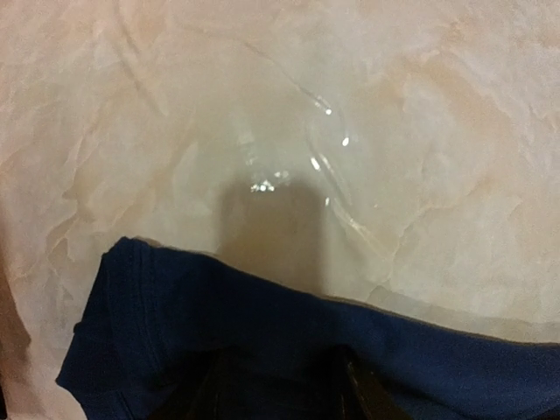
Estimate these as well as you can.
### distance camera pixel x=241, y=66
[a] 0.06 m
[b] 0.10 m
b

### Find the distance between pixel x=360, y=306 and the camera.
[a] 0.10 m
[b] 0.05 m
a

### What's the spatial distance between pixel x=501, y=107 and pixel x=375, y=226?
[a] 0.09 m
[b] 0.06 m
a

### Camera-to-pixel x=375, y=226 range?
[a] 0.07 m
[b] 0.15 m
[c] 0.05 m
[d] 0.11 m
d

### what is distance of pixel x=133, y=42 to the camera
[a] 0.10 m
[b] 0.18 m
a

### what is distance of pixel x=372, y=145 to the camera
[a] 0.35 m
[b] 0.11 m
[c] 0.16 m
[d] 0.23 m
b

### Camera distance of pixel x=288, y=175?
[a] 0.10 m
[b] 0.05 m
a

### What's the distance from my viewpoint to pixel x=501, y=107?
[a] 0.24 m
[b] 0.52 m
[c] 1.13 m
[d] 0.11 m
d

